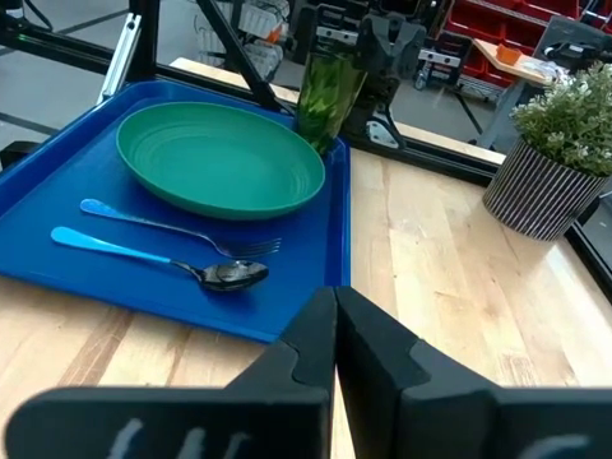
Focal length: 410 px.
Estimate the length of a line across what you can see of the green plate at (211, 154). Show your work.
Real size ≈ 23.7 cm
Edge pixels: (117, 140), (322, 183)
Apparent size = √((322 - 117)² + (183 - 140)²) = 209 px
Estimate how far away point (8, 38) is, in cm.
66.8
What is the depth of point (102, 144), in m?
0.505
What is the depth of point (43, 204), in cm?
40.1
